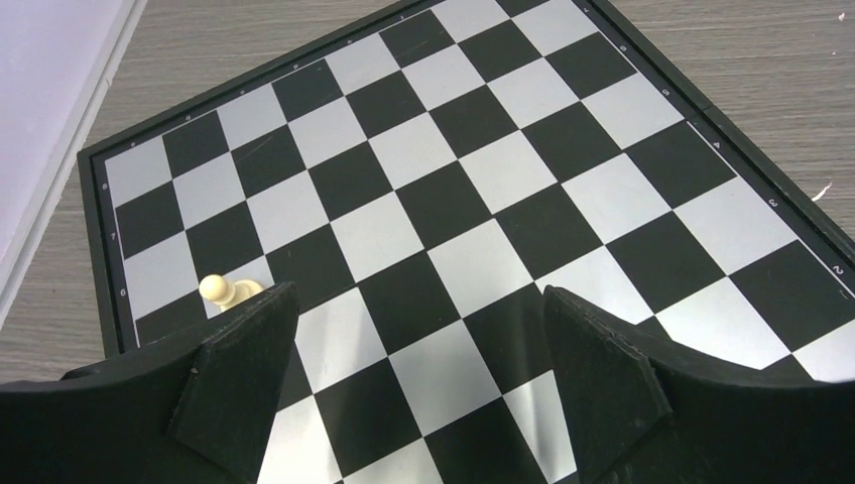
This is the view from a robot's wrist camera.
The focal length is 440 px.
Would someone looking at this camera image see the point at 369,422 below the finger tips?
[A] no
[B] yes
[B]

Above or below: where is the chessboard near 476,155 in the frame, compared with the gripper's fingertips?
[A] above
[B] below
[A]

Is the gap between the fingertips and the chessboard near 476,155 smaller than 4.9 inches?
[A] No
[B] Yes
[B]

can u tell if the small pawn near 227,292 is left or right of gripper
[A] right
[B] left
[B]

